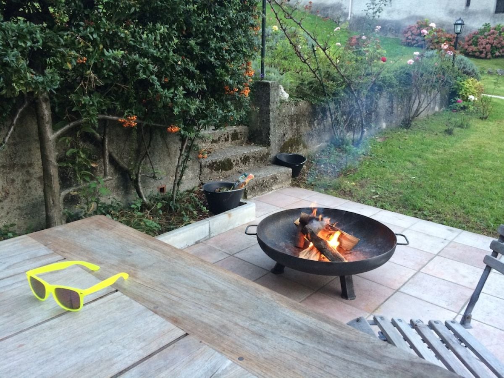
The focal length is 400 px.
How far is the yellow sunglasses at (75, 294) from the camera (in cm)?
120.5
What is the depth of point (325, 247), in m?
2.688
